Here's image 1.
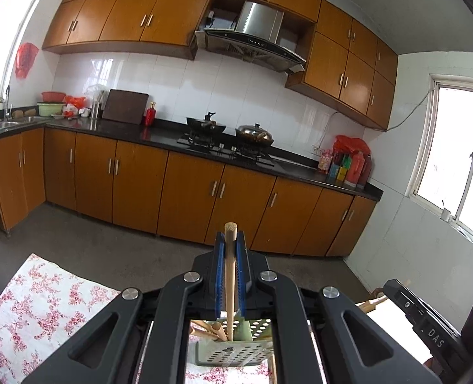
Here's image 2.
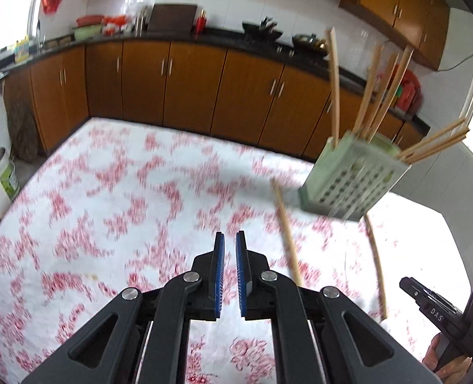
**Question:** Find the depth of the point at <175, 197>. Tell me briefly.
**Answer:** 0.25 metres or so.

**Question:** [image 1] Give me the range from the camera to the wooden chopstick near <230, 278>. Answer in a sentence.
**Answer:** I'd say 0.12 metres.

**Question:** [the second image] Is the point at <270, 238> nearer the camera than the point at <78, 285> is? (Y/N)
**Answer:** N

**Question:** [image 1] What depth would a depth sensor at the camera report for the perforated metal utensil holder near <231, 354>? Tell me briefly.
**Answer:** Maybe 0.23 metres.

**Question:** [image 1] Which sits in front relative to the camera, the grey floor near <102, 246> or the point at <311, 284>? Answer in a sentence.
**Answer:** It's the grey floor near <102, 246>.

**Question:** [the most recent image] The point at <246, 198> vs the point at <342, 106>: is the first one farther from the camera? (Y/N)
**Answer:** N

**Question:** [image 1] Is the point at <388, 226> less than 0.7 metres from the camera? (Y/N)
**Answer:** N

